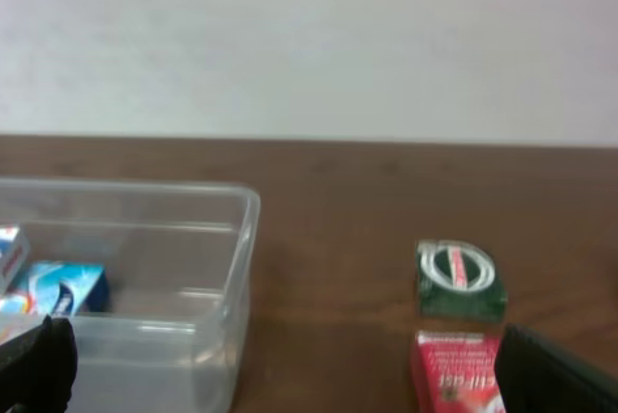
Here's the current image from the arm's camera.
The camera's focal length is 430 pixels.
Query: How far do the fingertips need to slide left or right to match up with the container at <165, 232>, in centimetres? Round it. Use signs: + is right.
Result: -9
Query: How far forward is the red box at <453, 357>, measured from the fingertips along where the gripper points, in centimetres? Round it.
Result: 12
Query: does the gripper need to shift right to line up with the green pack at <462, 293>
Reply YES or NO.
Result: YES
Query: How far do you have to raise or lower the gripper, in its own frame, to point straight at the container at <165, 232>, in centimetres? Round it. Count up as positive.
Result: -8
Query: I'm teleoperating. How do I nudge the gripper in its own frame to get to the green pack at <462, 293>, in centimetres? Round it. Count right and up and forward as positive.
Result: (13, -12, 18)
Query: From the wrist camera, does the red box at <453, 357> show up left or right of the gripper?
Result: right
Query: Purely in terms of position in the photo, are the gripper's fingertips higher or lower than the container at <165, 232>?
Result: lower
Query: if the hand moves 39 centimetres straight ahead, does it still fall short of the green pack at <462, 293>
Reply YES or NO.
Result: NO
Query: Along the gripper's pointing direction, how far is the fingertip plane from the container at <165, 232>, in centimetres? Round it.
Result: 20
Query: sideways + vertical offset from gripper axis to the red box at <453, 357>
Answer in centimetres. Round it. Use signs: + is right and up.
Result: (10, -11)
